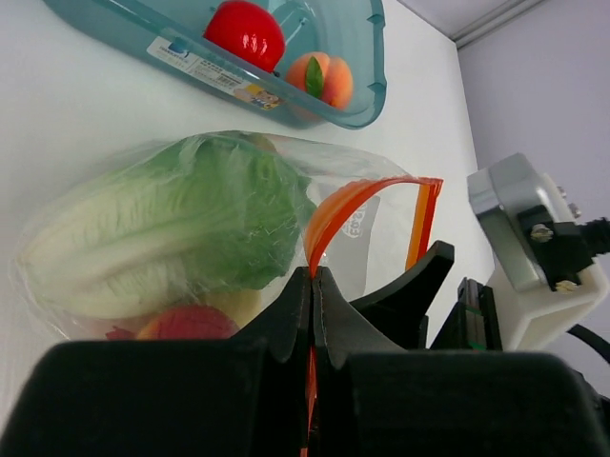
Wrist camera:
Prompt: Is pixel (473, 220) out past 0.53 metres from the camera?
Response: yes

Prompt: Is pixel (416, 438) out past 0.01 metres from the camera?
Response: yes

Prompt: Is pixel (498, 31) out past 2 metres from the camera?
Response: no

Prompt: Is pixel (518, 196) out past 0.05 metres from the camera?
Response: yes

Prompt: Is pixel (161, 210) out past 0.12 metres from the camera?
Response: yes

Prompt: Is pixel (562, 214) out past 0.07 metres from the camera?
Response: yes

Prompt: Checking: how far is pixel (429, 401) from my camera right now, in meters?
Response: about 0.031 metres

